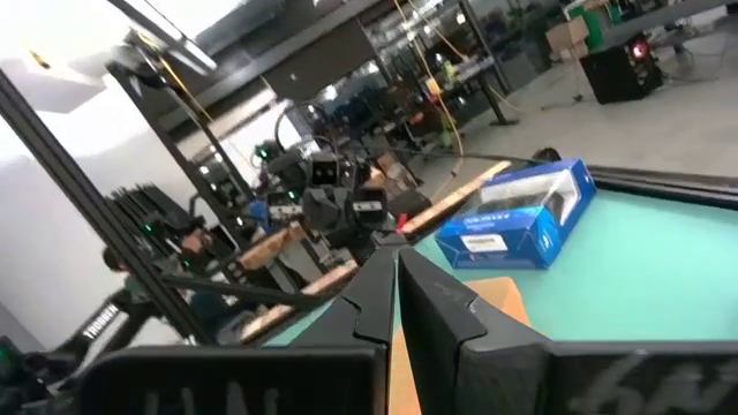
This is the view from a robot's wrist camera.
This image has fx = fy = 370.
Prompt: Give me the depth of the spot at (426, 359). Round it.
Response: 8 centimeters

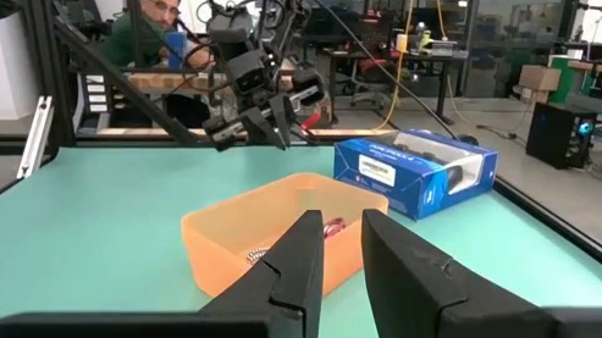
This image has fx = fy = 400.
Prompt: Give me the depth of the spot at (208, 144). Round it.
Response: 77 centimeters

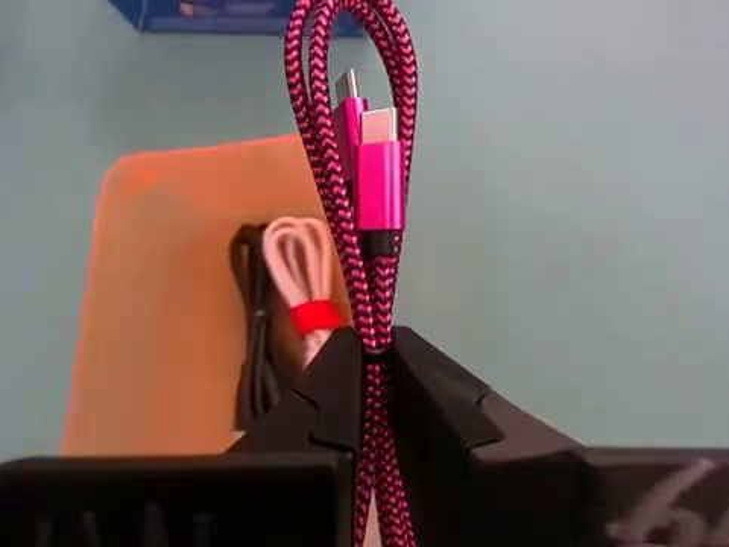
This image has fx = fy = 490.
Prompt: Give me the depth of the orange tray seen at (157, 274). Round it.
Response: 25 centimeters

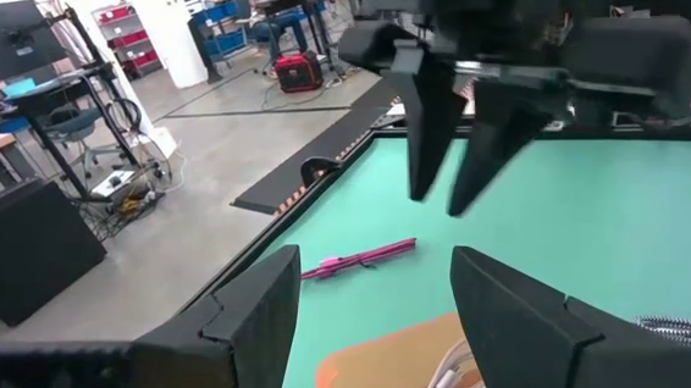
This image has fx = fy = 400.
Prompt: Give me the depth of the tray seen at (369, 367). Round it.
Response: 34 centimeters

